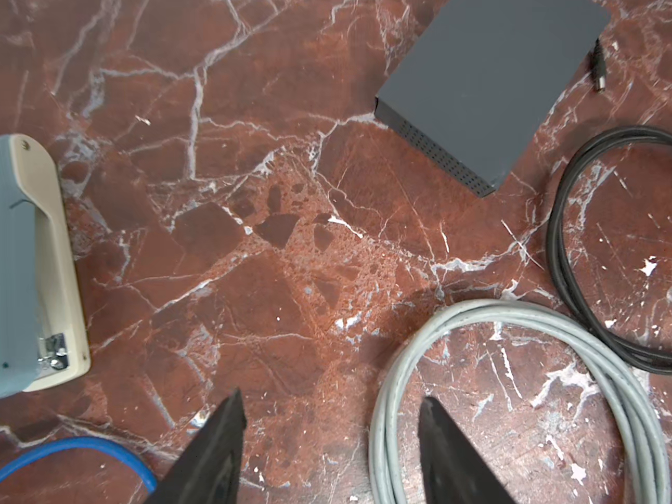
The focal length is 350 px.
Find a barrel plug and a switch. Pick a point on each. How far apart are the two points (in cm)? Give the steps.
Barrel plug: at (598, 70), depth ≈ 27.4 cm
Switch: at (492, 64), depth ≈ 25.0 cm
Offset across the image ≈ 9.4 cm
Depth offset = 27.4 - 25.0 = 2.4 cm
Total distance = √(offset across the image² + depth offset²) = √(9.4² + 2.4²) = 9.7 cm
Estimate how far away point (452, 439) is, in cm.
7.6
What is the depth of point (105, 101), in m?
0.265
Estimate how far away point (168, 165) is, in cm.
25.8
